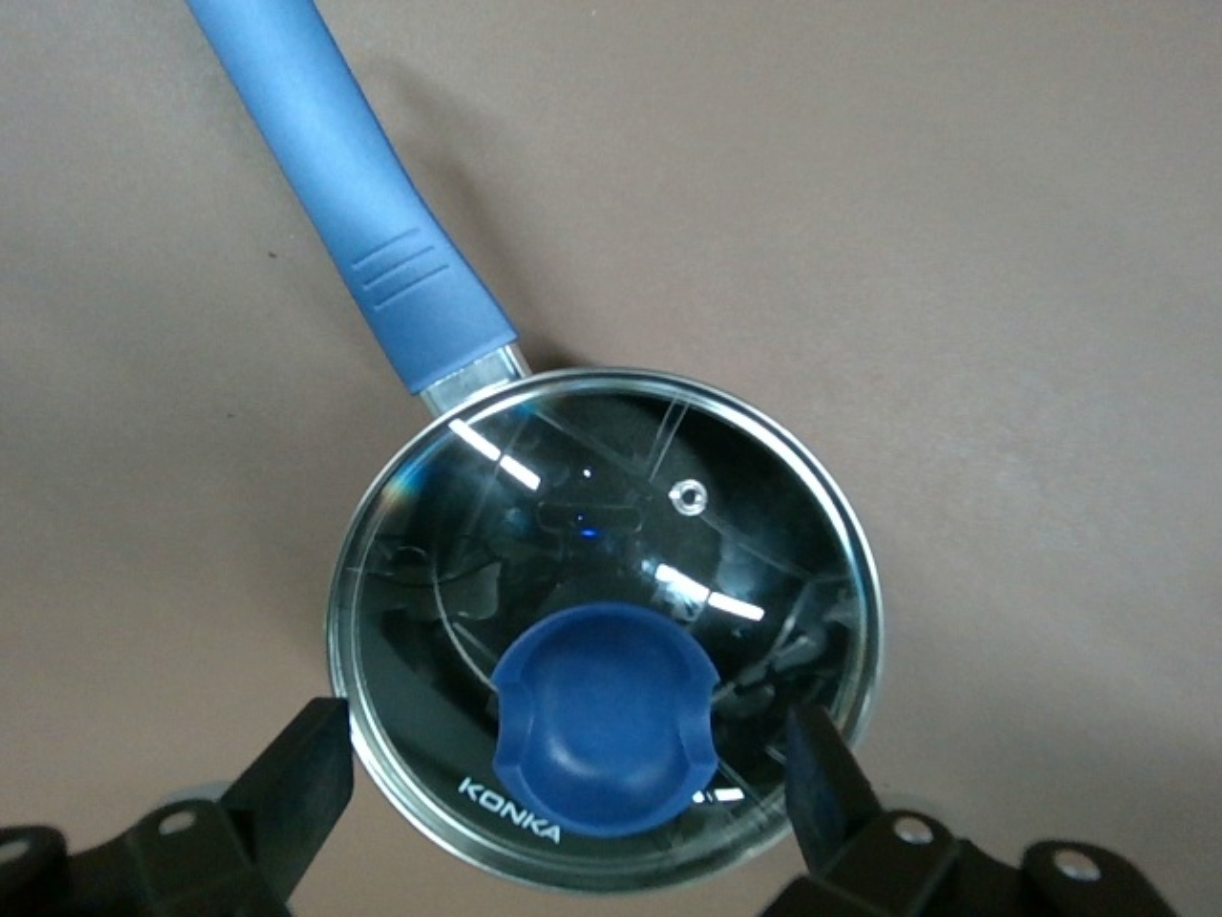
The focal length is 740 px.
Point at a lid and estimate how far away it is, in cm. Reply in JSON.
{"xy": [579, 488], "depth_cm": 22.3}
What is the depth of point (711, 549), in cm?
22.5
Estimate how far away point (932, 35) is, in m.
0.281
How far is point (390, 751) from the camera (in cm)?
23.3
